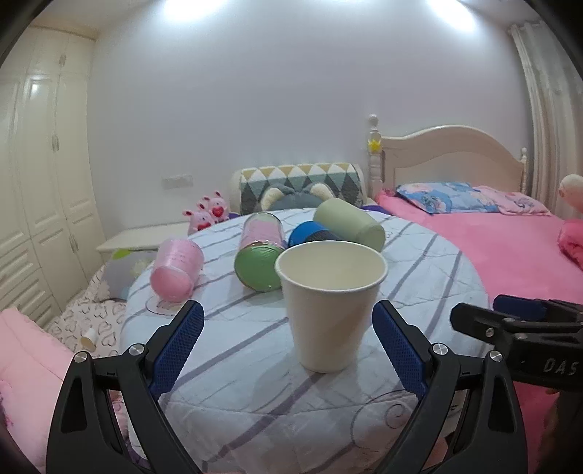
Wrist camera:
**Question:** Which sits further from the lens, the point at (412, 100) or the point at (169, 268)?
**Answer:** the point at (412, 100)

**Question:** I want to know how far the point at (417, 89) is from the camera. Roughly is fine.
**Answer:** about 1034 millimeters

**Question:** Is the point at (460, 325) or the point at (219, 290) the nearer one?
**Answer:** the point at (460, 325)

